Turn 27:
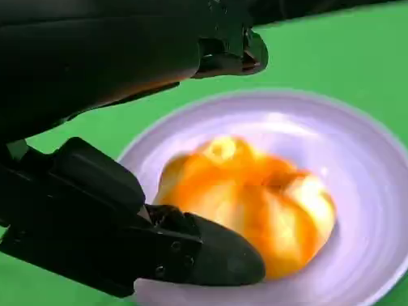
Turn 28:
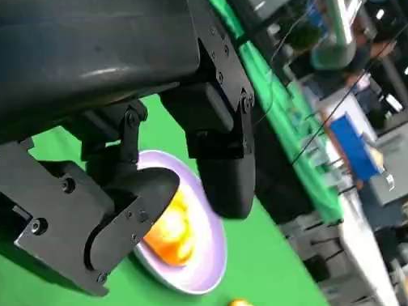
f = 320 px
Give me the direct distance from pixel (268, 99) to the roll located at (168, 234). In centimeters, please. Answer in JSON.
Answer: {"answer_cm": 68.8}
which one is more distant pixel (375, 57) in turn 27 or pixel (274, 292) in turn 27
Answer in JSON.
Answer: {"answer": "pixel (375, 57) in turn 27"}
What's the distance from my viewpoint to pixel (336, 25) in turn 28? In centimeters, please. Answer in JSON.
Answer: {"answer_cm": 142.7}
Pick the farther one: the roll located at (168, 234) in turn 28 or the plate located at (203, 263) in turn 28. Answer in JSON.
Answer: {"answer": "plate"}
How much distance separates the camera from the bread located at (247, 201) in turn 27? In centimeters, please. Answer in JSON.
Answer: {"answer_cm": 16.2}
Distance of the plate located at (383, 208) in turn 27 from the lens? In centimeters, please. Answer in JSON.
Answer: {"answer_cm": 18.7}
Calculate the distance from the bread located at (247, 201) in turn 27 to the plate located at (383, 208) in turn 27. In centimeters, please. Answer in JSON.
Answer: {"answer_cm": 8.9}
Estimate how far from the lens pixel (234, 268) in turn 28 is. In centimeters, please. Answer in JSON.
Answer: {"answer_cm": 49.4}
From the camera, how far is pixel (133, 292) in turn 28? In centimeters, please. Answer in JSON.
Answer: {"answer_cm": 31.6}
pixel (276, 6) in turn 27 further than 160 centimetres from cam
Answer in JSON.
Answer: {"answer": false}
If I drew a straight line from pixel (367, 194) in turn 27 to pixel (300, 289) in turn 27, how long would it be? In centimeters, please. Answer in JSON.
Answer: {"answer_cm": 7.7}
